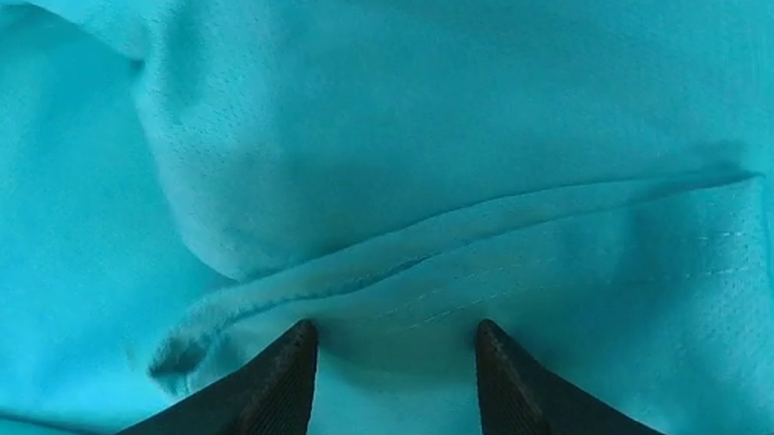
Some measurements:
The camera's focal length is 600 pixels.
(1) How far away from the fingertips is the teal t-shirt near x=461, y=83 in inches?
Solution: 2.4 in
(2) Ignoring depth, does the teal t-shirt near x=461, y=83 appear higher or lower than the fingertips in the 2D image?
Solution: higher
